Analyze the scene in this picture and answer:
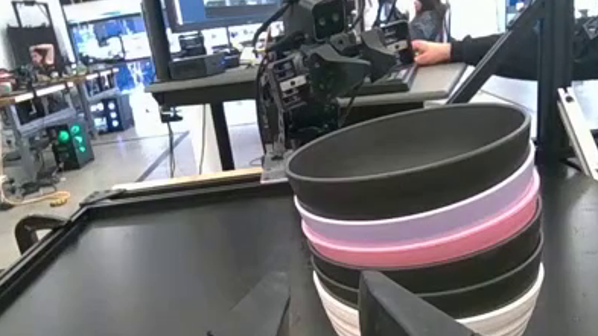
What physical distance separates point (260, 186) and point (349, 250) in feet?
1.628

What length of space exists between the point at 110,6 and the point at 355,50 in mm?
5582

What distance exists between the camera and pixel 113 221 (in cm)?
74.3

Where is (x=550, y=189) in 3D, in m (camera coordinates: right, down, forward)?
(0.320, 0.028, 0.638)

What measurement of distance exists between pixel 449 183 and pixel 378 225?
0.139ft

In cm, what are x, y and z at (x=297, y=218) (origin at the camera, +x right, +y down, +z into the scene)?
(-0.3, 6.8, 65.9)

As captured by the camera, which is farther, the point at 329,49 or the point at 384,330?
the point at 329,49

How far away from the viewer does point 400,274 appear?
10.55 inches

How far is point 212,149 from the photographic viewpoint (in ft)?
6.260

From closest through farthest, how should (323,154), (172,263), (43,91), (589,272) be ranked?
1. (323,154)
2. (589,272)
3. (172,263)
4. (43,91)

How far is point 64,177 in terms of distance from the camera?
4.280 m

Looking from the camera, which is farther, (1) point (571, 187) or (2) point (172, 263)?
(1) point (571, 187)

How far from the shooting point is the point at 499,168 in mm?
259

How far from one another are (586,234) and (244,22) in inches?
43.70

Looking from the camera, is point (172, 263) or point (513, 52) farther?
point (513, 52)

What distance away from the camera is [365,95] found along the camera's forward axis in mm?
1127

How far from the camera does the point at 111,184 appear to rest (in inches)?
154.21

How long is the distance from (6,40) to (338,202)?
5.519 m

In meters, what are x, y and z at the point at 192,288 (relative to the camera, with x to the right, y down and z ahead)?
(-0.112, 0.127, 0.507)

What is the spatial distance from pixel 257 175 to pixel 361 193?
1.862 ft

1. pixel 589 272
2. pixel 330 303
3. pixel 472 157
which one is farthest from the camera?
pixel 589 272

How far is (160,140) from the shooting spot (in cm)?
511.1

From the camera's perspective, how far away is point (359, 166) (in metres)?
0.382
